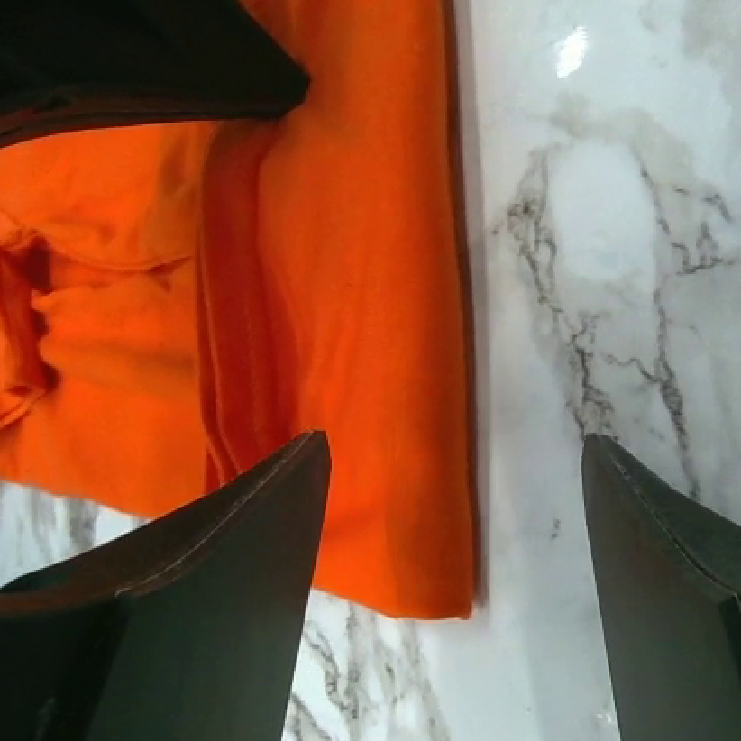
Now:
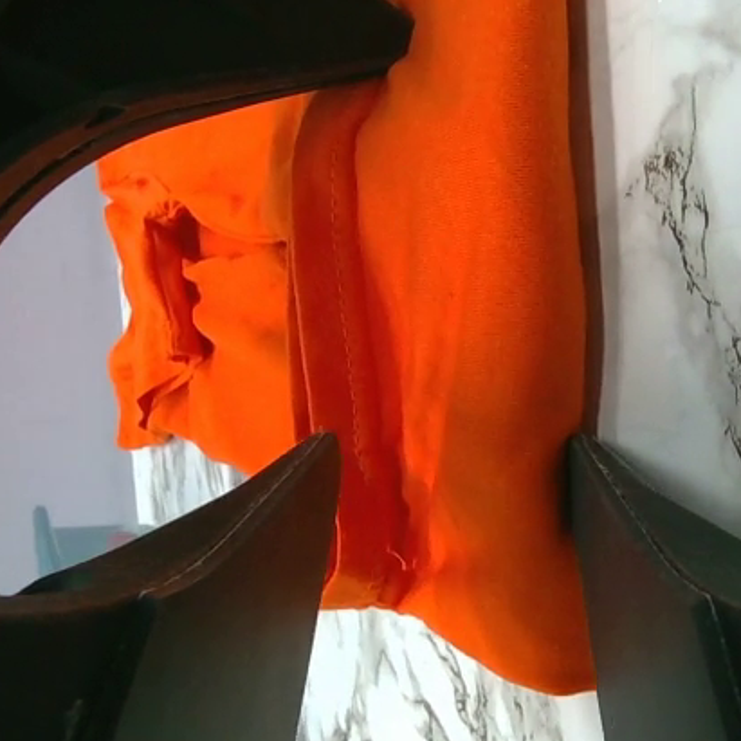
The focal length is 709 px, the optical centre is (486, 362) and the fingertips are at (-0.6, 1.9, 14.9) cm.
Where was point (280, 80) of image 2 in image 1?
[199, 106]
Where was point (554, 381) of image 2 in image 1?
[438, 370]
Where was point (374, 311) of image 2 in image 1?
[274, 313]
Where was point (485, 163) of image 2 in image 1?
[384, 191]
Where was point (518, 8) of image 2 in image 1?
[413, 72]
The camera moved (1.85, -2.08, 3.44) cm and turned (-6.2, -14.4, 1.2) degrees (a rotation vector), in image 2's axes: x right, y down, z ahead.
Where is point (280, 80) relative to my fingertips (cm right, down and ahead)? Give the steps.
Same point in image 1: (199, 106)
Lens distortion: small
With the camera's turn undone = (199, 106) rotated by (6.2, 14.4, -1.2) degrees = (377, 40)
Parallax in x = 377 - 280 = 97 px
Pixels from centre = 377 - 486 = -109 px
Depth = (focal length * move right - pixels from centre * move ahead) / parallax = (709 * 1.85 - (-109) * 3.44) / 97 = (1311.65 - (-374.96)) / 97 = 1686.61 / 97 = 17.4 cm
Right of the camera = (x - centre x) * depth / focal length = (280 - 486) * 17.4 / 709 = -5.1 cm
Down from the camera = (y - centre y) * depth / focal length = (80 - 362) * 17.4 / 709 = -6.9 cm
Offset = (right, down, depth) - fingertips = (-5.1, -6.9, 17.4) - (-0.6, 1.9, 14.9) = (-4.5, -8.8, 2.5) cm
Would the fingertips close on that exact spot? no
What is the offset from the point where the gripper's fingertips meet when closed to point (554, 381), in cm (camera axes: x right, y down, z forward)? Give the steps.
Same point in image 1: (438, 370)
Lens distortion: small
With the camera's turn undone = (438, 370) rotated by (6.2, 14.4, -1.2) degrees = (617, 291)
Parallax in y = 291 - 381 = -90 px
Pixels from centre = 291 - 362 = -71 px
Depth = (focal length * move down - pixels from centre * move ahead) / parallax = (709 * (-2.08) - (-71) * 3.44) / (-90) = (-1474.72 - (-244.24)) / (-90) = -1230.48 / (-90) = 13.7 cm
Right of the camera = (x - centre x) * depth / focal length = (554 - 486) * 13.7 / 709 = 1.3 cm
Down from the camera = (y - centre y) * depth / focal length = (381 - 362) * 13.7 / 709 = 0.4 cm
Offset = (right, down, depth) - fingertips = (1.3, 0.4, 13.7) - (-0.6, 1.9, 14.9) = (1.9, -1.5, -1.2) cm
Would the fingertips close on that exact spot? no
